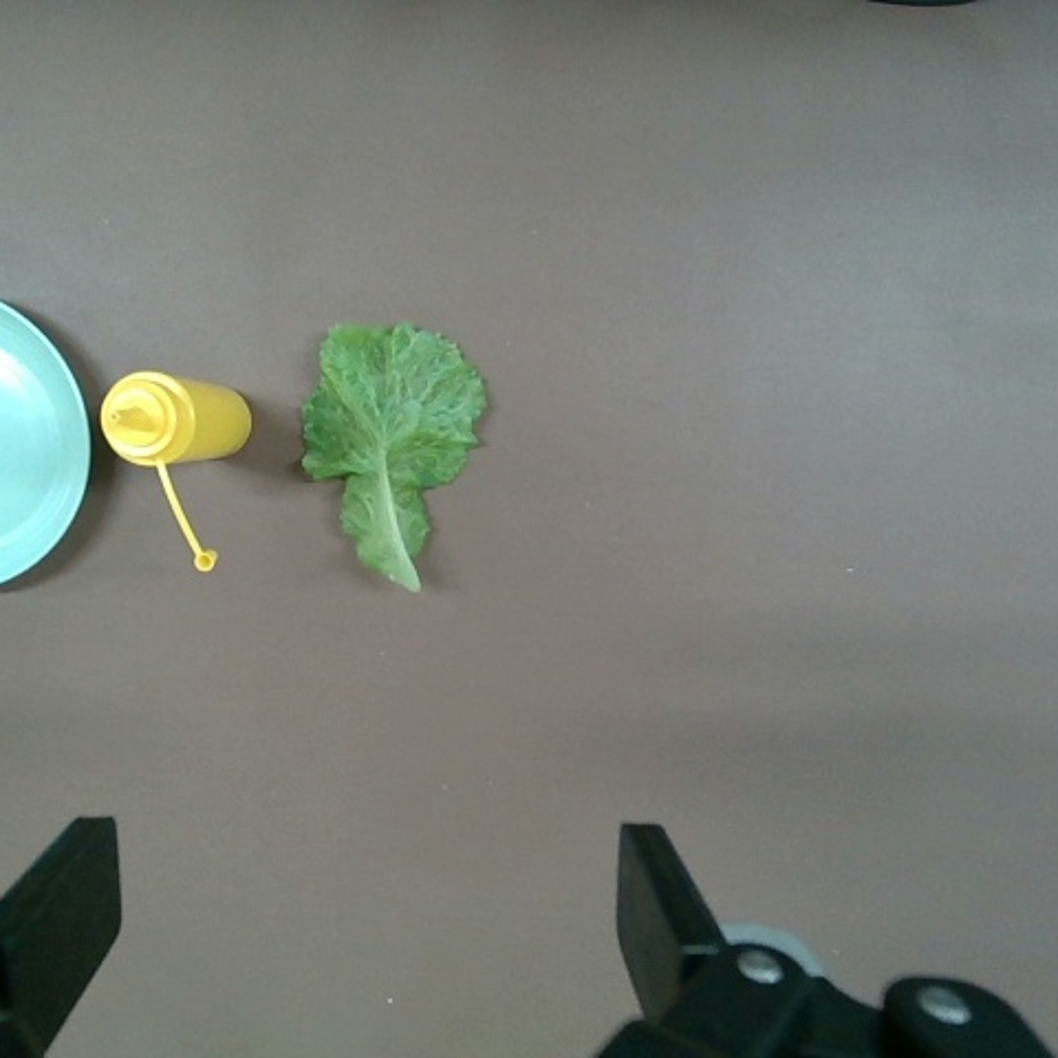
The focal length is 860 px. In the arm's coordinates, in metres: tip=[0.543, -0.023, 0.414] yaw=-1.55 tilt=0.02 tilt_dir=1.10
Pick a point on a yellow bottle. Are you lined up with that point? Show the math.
Yellow bottle: pixel (175, 417)
Going straight down, the gripper lands at: (424, 556)
Gap right in the image ≈ -0.118 m
Gap up in the image ≈ 0.091 m
Image right, in the arm's axes = (cos(yaw), sin(yaw)) = (cos(-1.55), sin(-1.55)) = (0.021, -1.000)
Image up, in the arm's axes = (-sin(yaw), cos(yaw)) = (1.000, 0.021)
Move = gap right × image right + gap up × image up = -0.118 × (0.021, -1.000) + 0.091 × (1.000, 0.021) = (0.089, 0.120) m
Goal = tip + move = (0.543, -0.023) + (0.089, 0.120) = (0.632, 0.097) m
Length of the move = √(0.089² + 0.120²) = 0.149 m
Lined up (within 0.02 m)? 0.149 ≥ 0.02, so no
